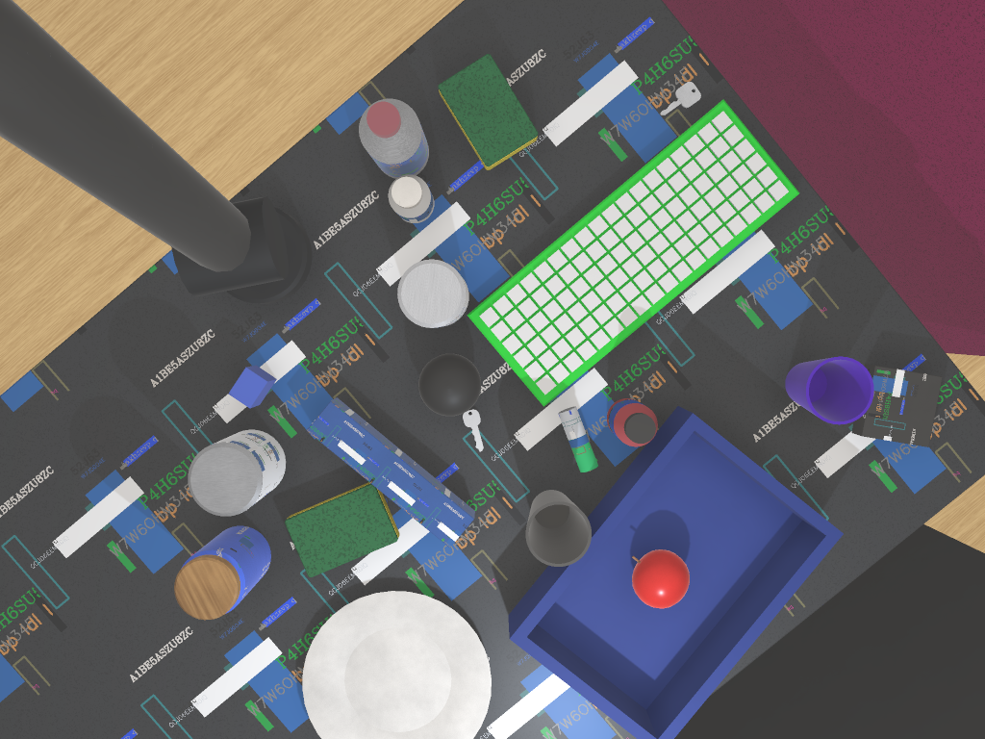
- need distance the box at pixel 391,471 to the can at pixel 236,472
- Straight line: 162 mm.
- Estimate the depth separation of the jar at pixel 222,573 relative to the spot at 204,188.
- 172 mm behind.
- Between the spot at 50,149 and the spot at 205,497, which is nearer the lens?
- The spot at 50,149.
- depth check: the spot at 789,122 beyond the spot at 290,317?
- Yes.
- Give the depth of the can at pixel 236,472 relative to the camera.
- Roughly 895 mm.
